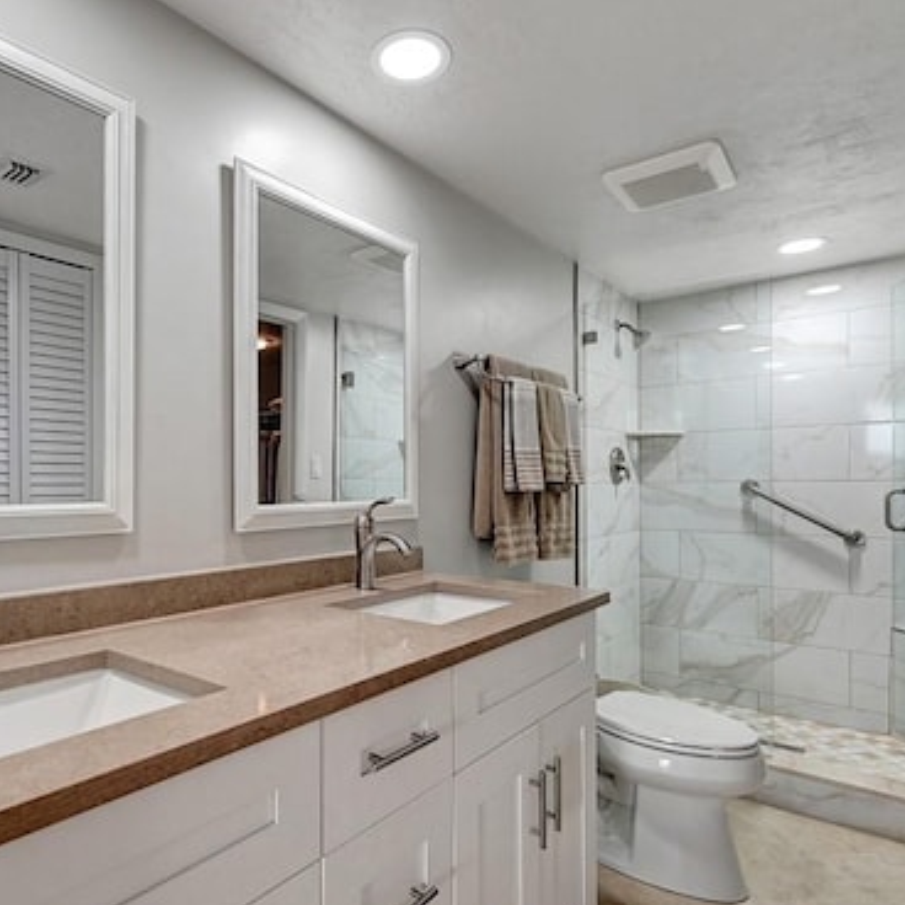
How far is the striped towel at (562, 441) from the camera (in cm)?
243.9
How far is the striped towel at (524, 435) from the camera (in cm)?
222.9
